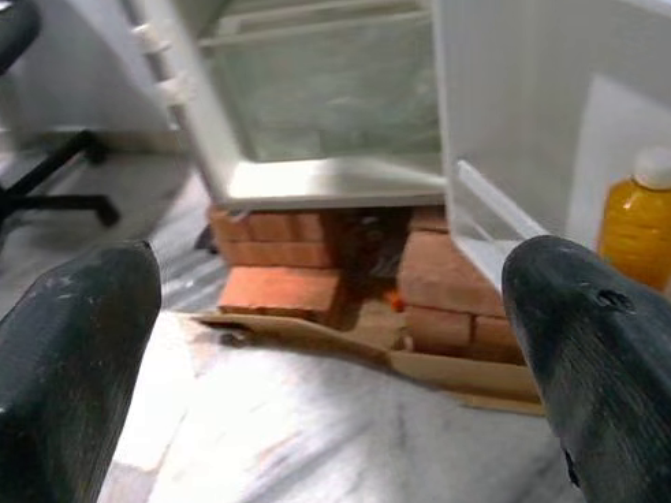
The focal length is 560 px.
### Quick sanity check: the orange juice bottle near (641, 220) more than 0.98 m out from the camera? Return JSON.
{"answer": false}

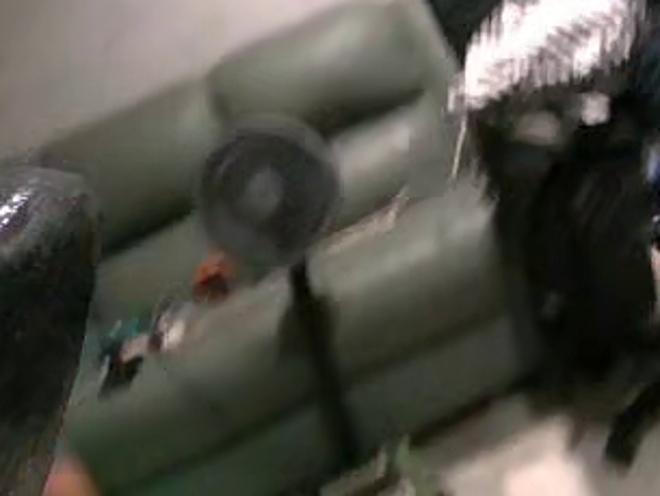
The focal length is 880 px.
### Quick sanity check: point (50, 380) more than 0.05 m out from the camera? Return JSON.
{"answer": true}

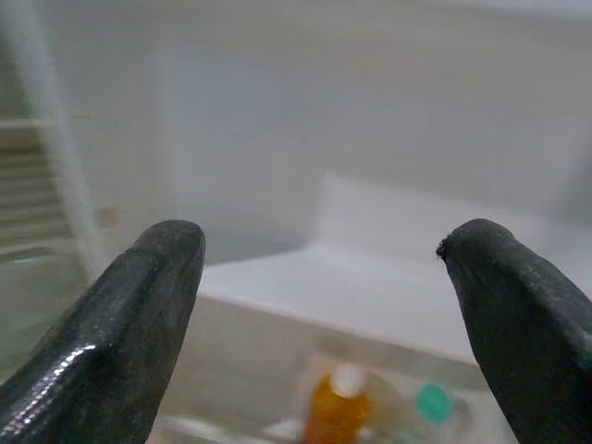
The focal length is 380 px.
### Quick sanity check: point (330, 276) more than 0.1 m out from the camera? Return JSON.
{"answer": true}

